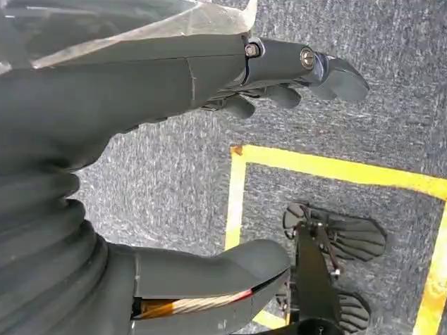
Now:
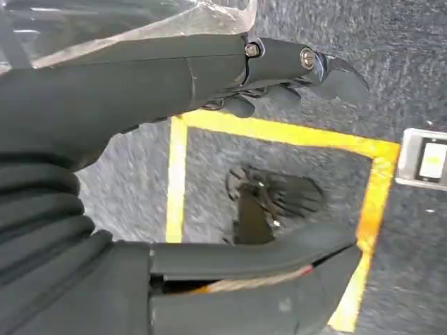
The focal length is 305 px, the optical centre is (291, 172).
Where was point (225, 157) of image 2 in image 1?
[283, 193]
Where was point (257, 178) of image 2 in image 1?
[315, 216]
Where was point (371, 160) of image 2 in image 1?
[442, 201]
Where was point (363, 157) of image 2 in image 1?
[433, 199]
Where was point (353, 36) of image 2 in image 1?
[420, 69]
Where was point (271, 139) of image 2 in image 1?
[330, 176]
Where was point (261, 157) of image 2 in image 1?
[319, 195]
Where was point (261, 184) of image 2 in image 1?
[319, 223]
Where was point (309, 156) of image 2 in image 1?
[371, 195]
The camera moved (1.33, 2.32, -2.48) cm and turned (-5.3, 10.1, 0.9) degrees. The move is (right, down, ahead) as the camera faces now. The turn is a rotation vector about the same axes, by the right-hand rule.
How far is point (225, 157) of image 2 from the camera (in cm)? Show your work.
Same point in image 1: (283, 193)
Lens distortion: small
Corrected for the turn = (283, 193) rotated by (5.3, -10.1, -0.9) degrees = (229, 165)
Parallax in y = 165 - 157 = 8 px, too small to triangulate
Depth ≈ 74.0 cm
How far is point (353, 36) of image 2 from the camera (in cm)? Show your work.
Same point in image 1: (420, 69)
Lens distortion: small
Corrected for the turn = (420, 69) rotated by (5.3, -10.1, -0.9) degrees = (362, 42)
Parallax in x = 362 - 353 = 9 px, too small to triangulate
Depth ≈ 60.3 cm
